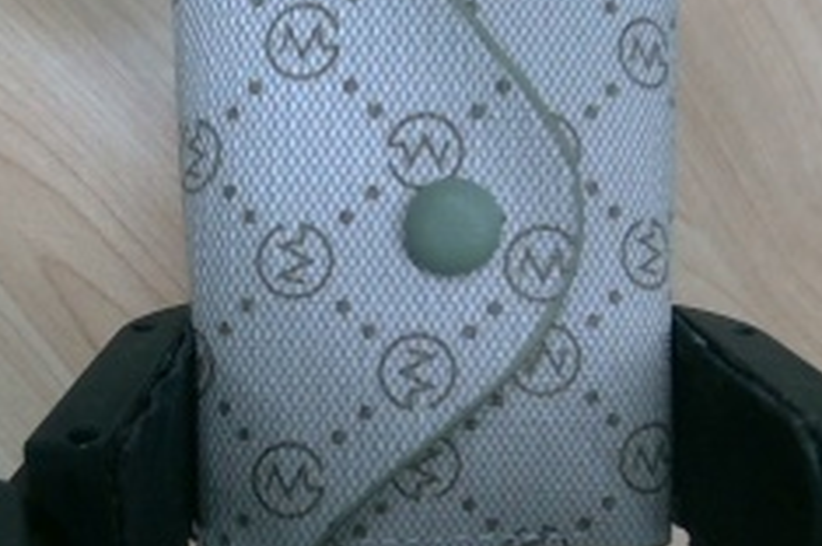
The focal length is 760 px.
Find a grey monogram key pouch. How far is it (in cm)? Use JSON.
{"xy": [421, 218], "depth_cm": 8.2}
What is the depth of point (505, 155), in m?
0.08
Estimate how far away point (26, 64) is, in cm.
16.9
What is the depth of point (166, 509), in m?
0.08
